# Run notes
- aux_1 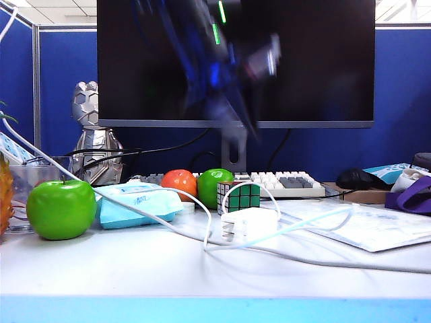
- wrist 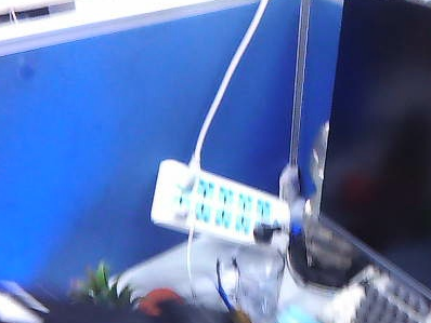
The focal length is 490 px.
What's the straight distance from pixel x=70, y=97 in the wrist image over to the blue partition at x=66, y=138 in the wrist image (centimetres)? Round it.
6
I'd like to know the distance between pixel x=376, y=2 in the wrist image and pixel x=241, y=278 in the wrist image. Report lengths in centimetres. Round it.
53
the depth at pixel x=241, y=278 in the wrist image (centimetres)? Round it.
86
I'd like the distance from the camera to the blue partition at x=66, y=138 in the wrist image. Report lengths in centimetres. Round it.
68
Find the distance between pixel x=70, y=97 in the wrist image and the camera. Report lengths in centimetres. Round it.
66
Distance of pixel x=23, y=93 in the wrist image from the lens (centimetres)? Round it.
62
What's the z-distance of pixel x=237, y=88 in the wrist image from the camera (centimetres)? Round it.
81
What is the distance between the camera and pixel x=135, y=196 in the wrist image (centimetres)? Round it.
80
